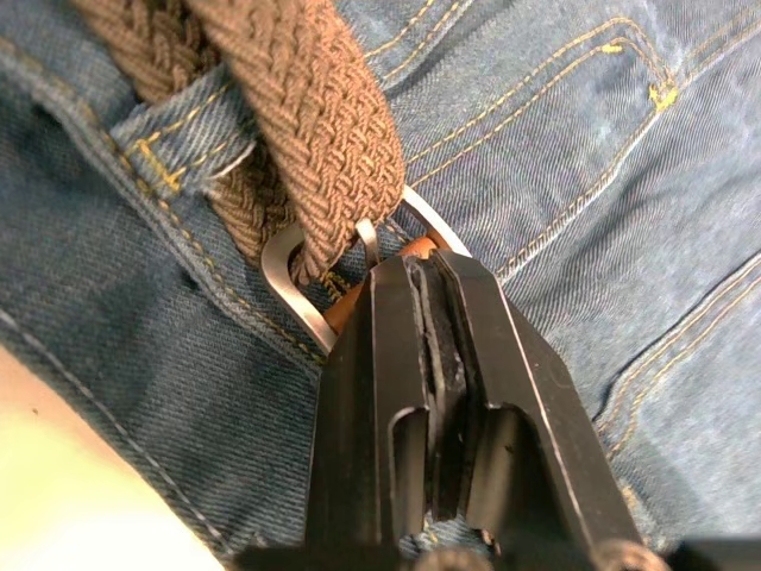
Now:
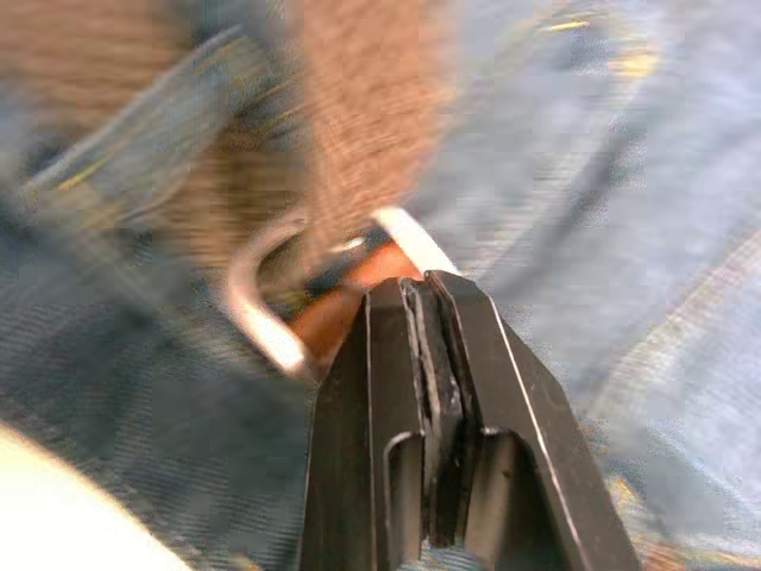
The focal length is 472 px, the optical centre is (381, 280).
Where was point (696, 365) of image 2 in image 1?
[691, 389]
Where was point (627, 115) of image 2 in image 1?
[652, 144]
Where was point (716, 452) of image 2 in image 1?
[702, 473]
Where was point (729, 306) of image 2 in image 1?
[723, 336]
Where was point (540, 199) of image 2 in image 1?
[568, 213]
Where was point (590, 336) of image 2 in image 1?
[604, 351]
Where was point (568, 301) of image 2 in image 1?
[588, 315]
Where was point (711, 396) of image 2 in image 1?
[698, 417]
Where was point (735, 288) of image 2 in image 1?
[730, 320]
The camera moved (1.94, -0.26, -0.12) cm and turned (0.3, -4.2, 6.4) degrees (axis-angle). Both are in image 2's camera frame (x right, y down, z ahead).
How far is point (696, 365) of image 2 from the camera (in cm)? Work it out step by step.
Match in image 1: (691, 389)
Lens distortion: small
Without the rotation = (691, 389) rotated by (-0.3, 4.2, -6.4) degrees = (755, 358)
Disparity in x = 755 − 696 = 59 px
Pixels from centre = 755 − 381 = 374 px
Depth = (focal length × move right − pixels from centre × move ahead) ÷ disparity = (472 × 1.94 − 374 × (-0.12)) ÷ 59 = (915.68 − (-44.88)) ÷ 59 = 960.56 ÷ 59 = 16.3 cm
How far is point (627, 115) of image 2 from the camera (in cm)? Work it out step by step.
Match in image 1: (652, 144)
Lens distortion: small
Without the rotation = (652, 144) rotated by (-0.3, 4.2, -6.4) degrees = (682, 108)
Disparity in x = 682 − 627 = 55 px
Pixels from centre = 682 − 381 = 301 px
Depth = (focal length × move right − pixels from centre × move ahead) ÷ disparity = (472 × 1.94 − 301 × (-0.12)) ÷ 55 = (915.68 − (-36.12)) ÷ 55 = 951.8 ÷ 55 = 17.3 cm
